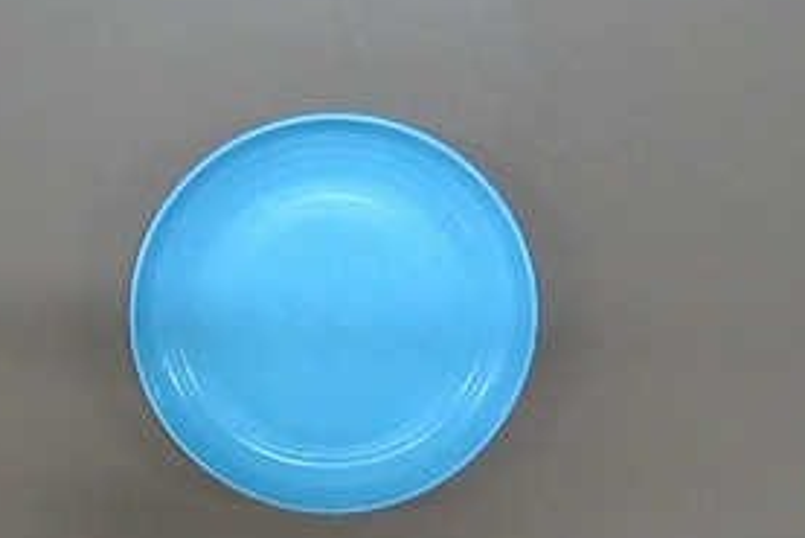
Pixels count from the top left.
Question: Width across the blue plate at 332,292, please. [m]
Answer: 0.20 metres

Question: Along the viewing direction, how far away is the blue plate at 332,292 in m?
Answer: 0.56 metres

